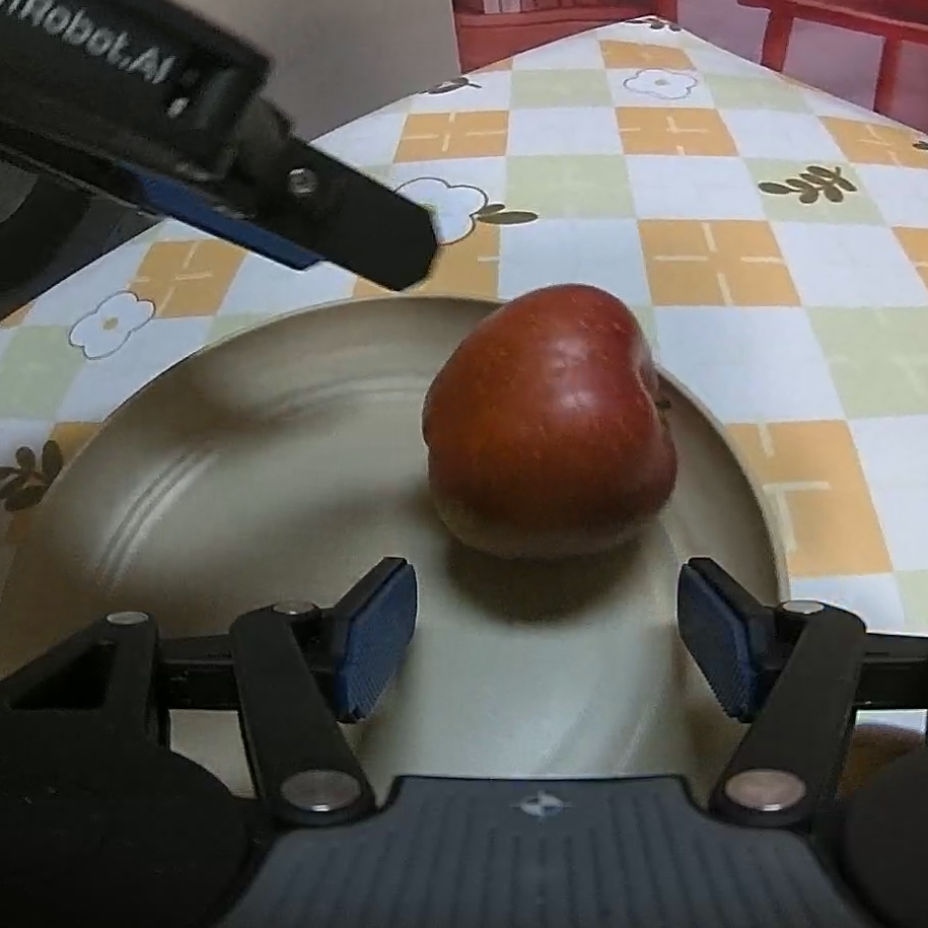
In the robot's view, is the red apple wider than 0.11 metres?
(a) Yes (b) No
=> (b)
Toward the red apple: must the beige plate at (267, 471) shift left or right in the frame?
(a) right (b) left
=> (a)
